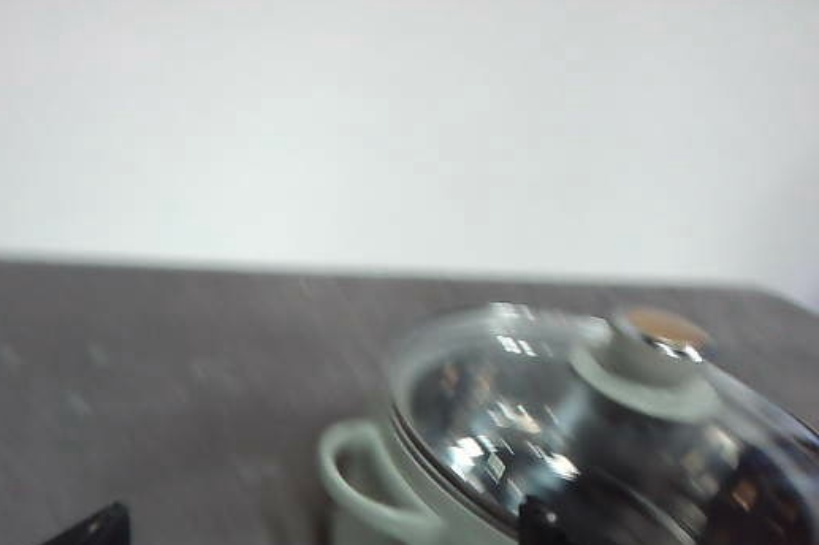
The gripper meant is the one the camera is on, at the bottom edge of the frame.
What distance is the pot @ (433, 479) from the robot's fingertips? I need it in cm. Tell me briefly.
Straight-line range from the fingertips to the pot: 17.7 cm.

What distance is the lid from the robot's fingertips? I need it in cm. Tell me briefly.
Straight-line range from the fingertips to the lid: 26.3 cm.

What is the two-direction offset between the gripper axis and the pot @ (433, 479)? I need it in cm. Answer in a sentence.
In the gripper frame, pointing the fingers straight at the pot @ (433, 479) calls for a shift of 4.6 cm to the right and 7.4 cm down.

